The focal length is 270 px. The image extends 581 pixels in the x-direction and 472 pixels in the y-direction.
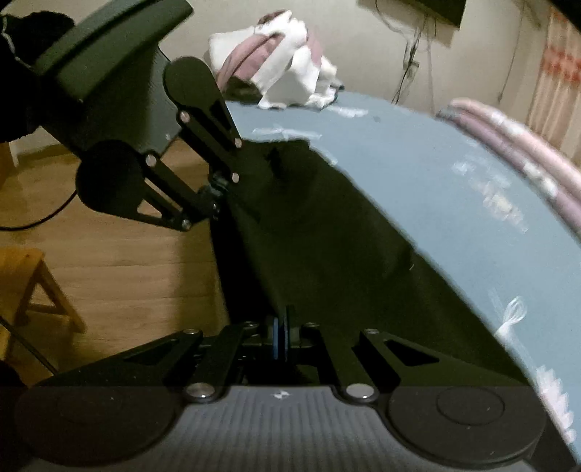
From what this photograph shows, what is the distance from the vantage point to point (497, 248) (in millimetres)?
306

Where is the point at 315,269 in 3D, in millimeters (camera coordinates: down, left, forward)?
(14, -26, 211)

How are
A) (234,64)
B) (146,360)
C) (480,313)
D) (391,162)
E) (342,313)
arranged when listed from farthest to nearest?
(234,64) → (391,162) → (480,313) → (342,313) → (146,360)

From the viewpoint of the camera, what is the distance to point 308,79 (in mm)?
543

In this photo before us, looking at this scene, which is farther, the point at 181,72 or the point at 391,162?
the point at 391,162

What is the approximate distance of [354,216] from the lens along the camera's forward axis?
25.7 cm

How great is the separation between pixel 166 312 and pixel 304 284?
60.9cm

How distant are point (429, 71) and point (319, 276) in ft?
6.284

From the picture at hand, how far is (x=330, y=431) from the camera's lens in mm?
43

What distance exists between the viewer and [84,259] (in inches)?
29.49

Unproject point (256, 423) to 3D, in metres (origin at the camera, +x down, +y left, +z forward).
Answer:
(0.034, 0.005, 0.046)

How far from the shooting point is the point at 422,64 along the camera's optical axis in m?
1.287

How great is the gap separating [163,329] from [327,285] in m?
0.593

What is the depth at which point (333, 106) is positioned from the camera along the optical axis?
0.655 m

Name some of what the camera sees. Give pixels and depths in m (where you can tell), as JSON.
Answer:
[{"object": "wood floor", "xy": [127, 261], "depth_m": 0.780}, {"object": "blue bed sheet", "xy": [435, 189], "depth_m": 0.393}, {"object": "wooden stool", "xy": [32, 290]}]

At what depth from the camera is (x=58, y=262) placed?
2.349 ft

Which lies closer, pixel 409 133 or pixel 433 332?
pixel 433 332

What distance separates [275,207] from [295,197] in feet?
0.085
